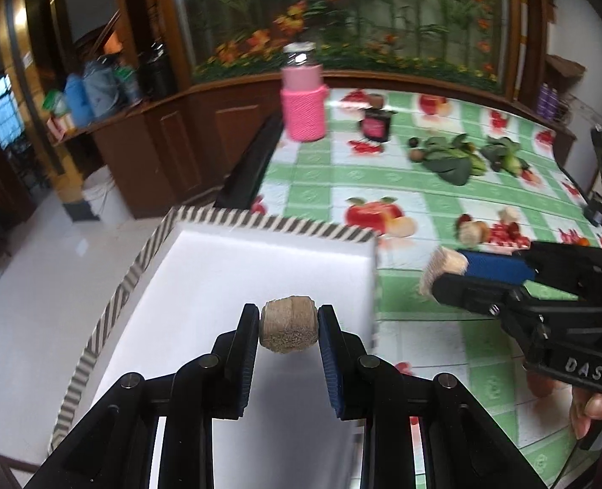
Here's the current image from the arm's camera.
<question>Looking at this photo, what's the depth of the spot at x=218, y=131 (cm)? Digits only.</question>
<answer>127.4</answer>
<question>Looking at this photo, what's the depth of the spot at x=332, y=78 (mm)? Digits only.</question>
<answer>1028</answer>
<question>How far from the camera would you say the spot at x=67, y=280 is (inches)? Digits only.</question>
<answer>47.1</answer>
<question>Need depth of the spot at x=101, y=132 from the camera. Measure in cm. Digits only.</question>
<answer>103.0</answer>
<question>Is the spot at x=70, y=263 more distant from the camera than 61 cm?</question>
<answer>yes</answer>
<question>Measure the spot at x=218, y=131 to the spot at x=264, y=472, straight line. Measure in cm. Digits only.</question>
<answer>144.4</answer>
